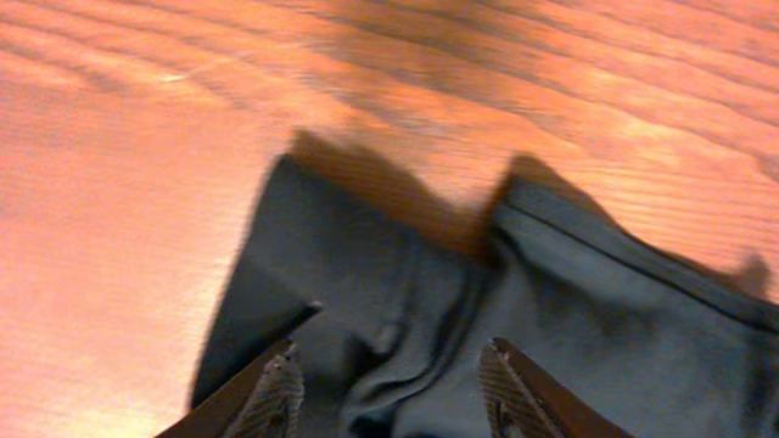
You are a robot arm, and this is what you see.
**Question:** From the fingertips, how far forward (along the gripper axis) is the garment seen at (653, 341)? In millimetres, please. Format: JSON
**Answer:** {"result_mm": 66}

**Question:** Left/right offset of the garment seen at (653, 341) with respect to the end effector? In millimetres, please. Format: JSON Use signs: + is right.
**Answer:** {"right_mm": 120}

